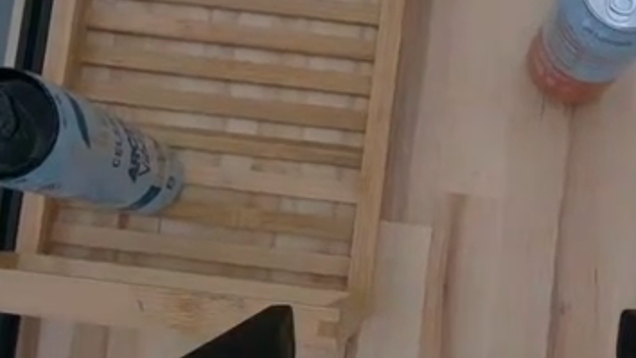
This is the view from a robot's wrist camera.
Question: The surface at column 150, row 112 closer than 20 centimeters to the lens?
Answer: no

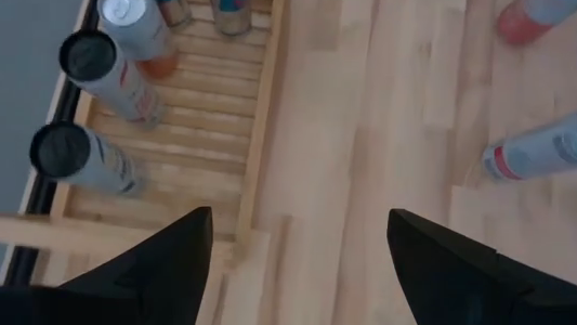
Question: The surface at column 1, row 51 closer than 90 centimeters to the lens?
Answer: no

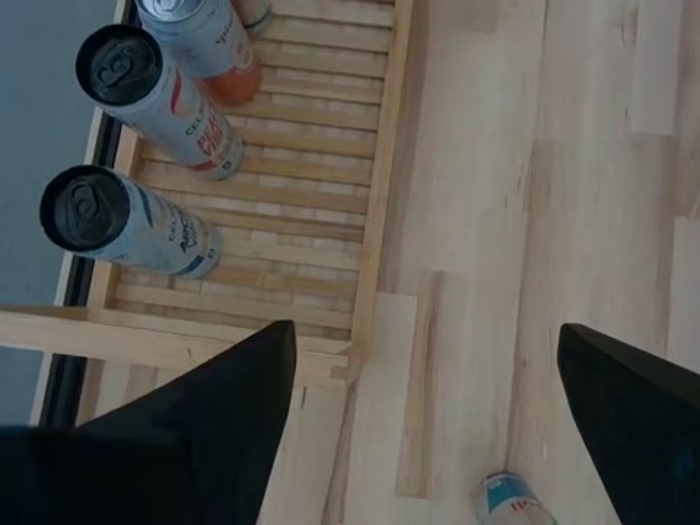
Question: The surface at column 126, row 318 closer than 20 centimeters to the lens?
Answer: no

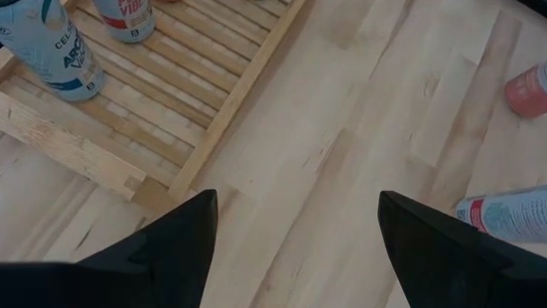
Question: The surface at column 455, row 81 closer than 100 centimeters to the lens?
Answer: yes

